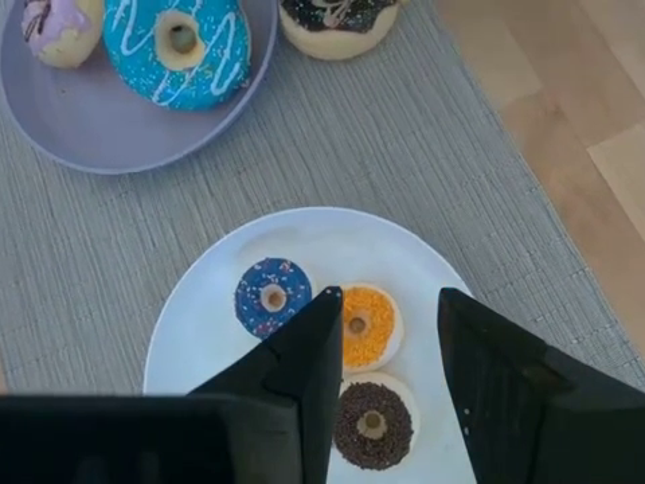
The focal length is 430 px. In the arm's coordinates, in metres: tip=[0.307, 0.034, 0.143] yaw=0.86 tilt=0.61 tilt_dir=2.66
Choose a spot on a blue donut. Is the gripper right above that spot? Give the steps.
Blue donut: at (180, 49)
Where the gripper would land: (411, 332)
Offset right in the image ≈ -0.134 m
Offset up in the image ≈ 0.168 m
Image right, in the arm's axes = (cos(yaw), sin(yaw)) = (cos(0.86), sin(0.86)) = (0.652, 0.758)
Image up, in the arm's axes = (-sin(yaw), cos(yaw)) = (-0.758, 0.652)
Move = offset right * image right + offset up * image up = -0.134 * (0.652, 0.758) + 0.168 * (-0.758, 0.652) = (-0.215, 0.008) m
New position = tip + move = (0.307, 0.034) + (-0.215, 0.008) = (0.092, 0.042) m
Length of the move = sqrt((-0.215)^2 + 0.008^2) = 0.215 m
Lined up (within 0.02 m)? 0.215 >= 0.02, so no
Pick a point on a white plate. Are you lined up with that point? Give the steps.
White plate: at (194, 335)
Where the gripper would land: (411, 332)
Offset right in the image ≈ -0.130 m
Offset up in the image ≈ -0.001 m
Image right, in the arm's axes = (cos(yaw), sin(yaw)) = (cos(0.86), sin(0.86)) = (0.652, 0.758)
Image up, in the arm's axes = (-sin(yaw), cos(yaw)) = (-0.758, 0.652)
Move = offset right * image right + offset up * image up = -0.130 * (0.652, 0.758) + (-0.001) * (-0.758, 0.652) = (-0.084, -0.099) m
New position = tip + move = (0.307, 0.034) + (-0.084, -0.099) = (0.223, -0.065) m
Length of the move = sqrt((-0.084)^2 + (-0.099)^2) = 0.130 m
Lined up (within 0.02 m)? 0.130 >= 0.02, so no
